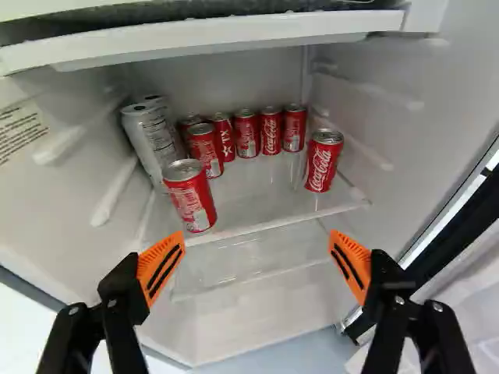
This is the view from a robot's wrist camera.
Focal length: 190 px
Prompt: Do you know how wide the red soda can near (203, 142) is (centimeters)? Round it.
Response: About 6 cm

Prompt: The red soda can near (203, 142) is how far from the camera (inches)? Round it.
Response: About 14 in

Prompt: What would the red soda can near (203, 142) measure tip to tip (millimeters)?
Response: About 111 mm

